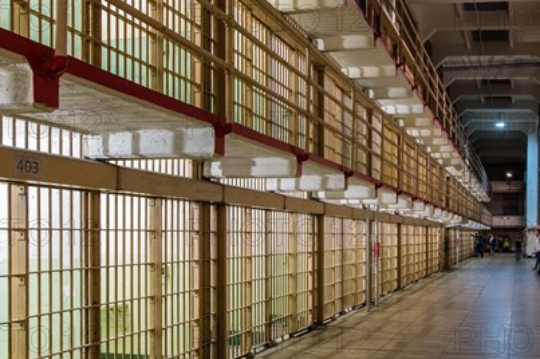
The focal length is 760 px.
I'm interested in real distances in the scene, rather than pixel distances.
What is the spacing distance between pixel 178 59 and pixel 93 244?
2.07 m

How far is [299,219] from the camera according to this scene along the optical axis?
12.6 meters

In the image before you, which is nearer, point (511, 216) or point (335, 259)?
point (335, 259)

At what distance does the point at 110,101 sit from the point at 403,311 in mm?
11316

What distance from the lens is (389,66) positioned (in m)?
12.8

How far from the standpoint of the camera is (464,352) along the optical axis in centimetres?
1016

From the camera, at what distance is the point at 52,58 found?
4035 mm

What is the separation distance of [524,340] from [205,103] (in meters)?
6.44

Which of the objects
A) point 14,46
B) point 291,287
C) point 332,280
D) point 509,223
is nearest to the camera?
point 14,46

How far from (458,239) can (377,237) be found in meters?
24.1

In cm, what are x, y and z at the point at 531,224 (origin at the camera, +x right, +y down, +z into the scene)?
(1453, 251, 4130)

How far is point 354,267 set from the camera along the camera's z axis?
16.1m

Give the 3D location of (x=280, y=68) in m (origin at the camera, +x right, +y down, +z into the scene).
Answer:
(0.16, -1.68, 11.48)

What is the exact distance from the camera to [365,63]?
1279 centimetres

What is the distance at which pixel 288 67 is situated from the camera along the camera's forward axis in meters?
8.31

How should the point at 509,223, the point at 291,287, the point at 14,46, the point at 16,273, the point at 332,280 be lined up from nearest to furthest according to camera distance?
1. the point at 14,46
2. the point at 16,273
3. the point at 291,287
4. the point at 332,280
5. the point at 509,223

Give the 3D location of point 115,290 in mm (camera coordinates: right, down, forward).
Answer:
(-1400, 1006, 7018)

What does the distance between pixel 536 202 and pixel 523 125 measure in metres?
5.77

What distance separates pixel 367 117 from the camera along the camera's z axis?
44.8 ft

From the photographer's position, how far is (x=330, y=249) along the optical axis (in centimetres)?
1452

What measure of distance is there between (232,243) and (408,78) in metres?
6.47

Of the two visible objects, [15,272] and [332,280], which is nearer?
[15,272]
